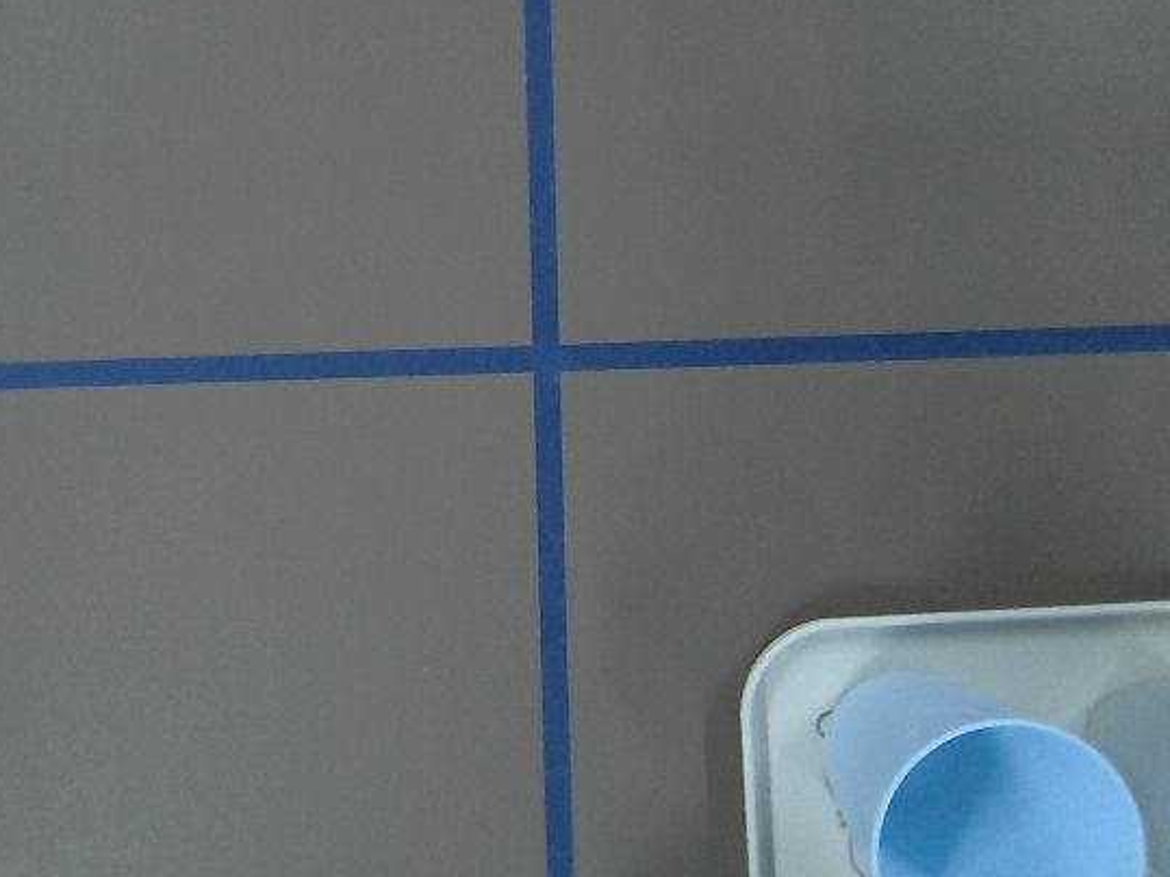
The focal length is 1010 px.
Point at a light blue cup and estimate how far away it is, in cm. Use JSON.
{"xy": [949, 789], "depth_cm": 35.7}
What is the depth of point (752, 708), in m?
0.363
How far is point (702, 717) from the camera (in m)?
0.370
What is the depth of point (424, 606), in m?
0.373
